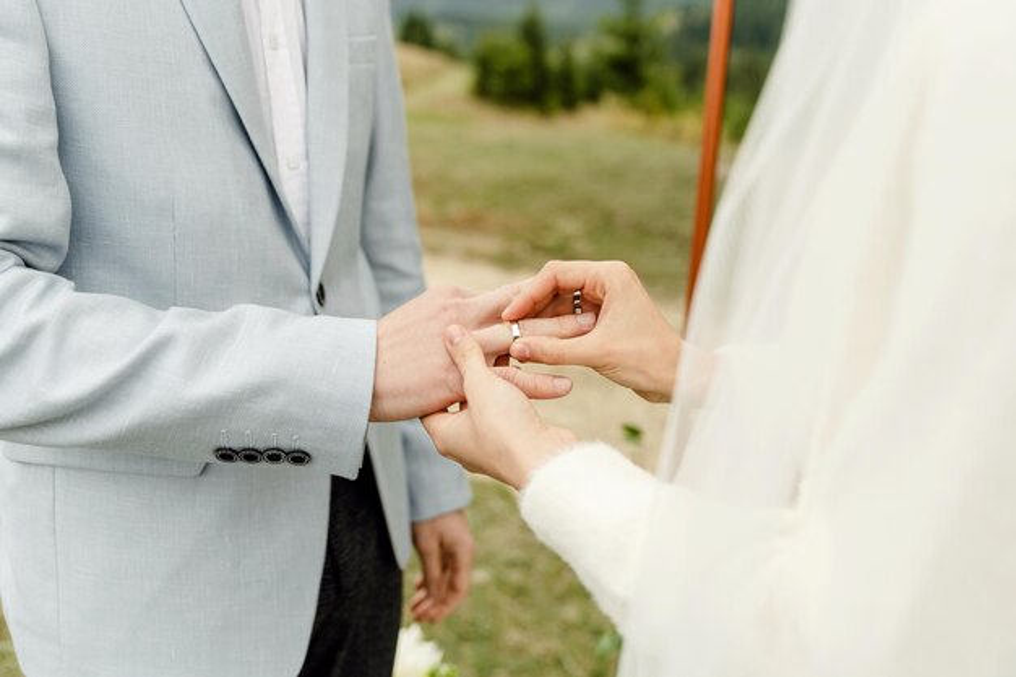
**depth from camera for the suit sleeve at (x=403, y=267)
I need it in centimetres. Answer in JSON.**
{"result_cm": 145}

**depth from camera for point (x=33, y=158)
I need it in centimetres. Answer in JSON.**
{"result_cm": 110}

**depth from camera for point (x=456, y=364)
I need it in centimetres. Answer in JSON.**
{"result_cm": 121}

